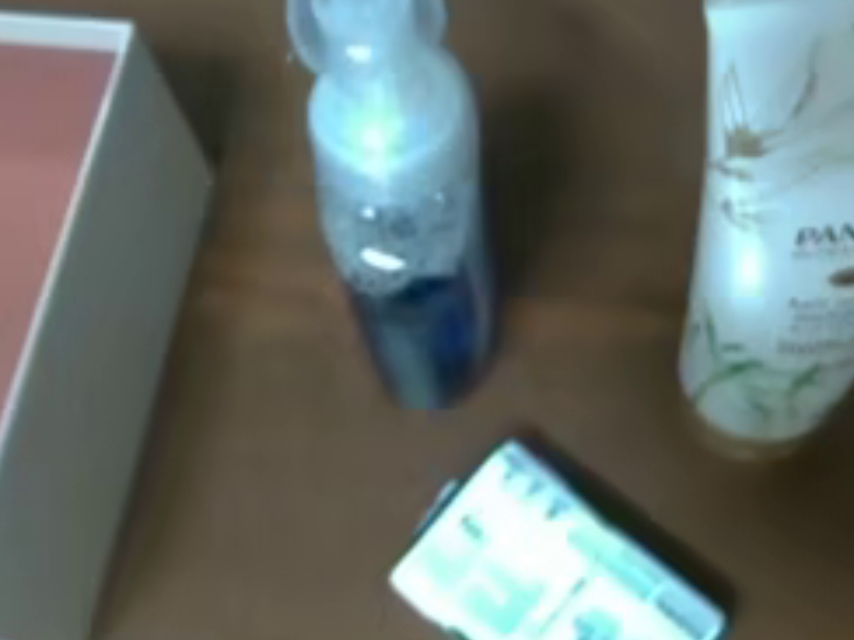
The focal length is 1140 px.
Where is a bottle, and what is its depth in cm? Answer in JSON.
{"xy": [393, 99], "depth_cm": 27.6}
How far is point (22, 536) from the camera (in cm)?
32.1
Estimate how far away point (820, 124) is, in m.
0.219
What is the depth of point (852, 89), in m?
0.211
